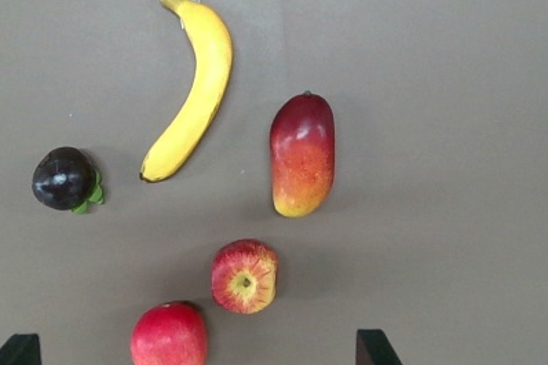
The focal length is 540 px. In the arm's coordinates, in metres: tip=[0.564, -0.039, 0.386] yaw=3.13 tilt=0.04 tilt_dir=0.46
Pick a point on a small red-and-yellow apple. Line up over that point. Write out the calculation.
Small red-and-yellow apple: at (245, 263)
Spot straight below the gripper: (239, 161)
Error right in the picture ≈ 0.007 m
Error up in the picture ≈ -0.090 m
Picture right, in the arm's axes = (cos(yaw), sin(yaw)) = (cos(3.13), sin(3.13)) = (-1.000, 0.012)
Picture up, in the arm's axes = (-sin(yaw), cos(yaw)) = (-0.012, -1.000)
Move = error right × picture right + error up × picture up = 0.007 × (-1.000, 0.012) + (-0.090) × (-0.012, -1.000) = (-0.006, 0.090) m
Goal = tip + move = (0.564, -0.039) + (-0.006, 0.090) = (0.558, 0.051) m
Distance to move = √((-0.006)² + 0.090²) = 0.090 m
Lined up to begin with (within 0.02 m)? 0.090 ≥ 0.02, so no
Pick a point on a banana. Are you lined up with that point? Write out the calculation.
Banana: at (208, 33)
Spot straight below the gripper: (239, 161)
Error right in the picture ≈ -0.026 m
Error up in the picture ≈ 0.130 m
Picture right, in the arm's axes = (cos(yaw), sin(yaw)) = (cos(3.13), sin(3.13)) = (-1.000, 0.012)
Picture up, in the arm's axes = (-sin(yaw), cos(yaw)) = (-0.012, -1.000)
Move = error right × picture right + error up × picture up = -0.026 × (-1.000, 0.012) + 0.130 × (-0.012, -1.000) = (0.024, -0.130) m
Goal = tip + move = (0.564, -0.039) + (0.024, -0.130) = (0.588, -0.169) m
Distance to move = √(0.024² + (-0.130)²) = 0.132 m
Lined up (within 0.02 m)? 0.132 ≥ 0.02, so no
